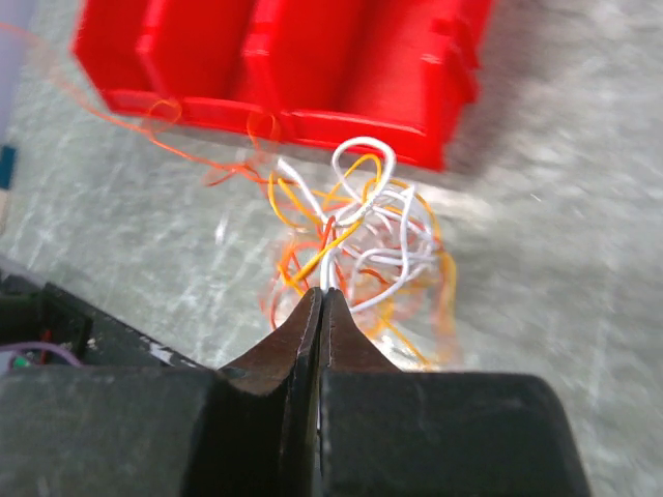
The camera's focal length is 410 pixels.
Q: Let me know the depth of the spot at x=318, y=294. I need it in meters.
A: roughly 0.134 m
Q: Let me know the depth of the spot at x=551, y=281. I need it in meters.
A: roughly 0.223 m
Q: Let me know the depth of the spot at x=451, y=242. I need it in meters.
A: roughly 0.253 m
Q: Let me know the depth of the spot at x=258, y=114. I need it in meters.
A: roughly 0.285 m
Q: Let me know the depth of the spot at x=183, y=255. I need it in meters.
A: roughly 0.376 m
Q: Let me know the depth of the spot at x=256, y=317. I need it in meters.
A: roughly 0.324 m
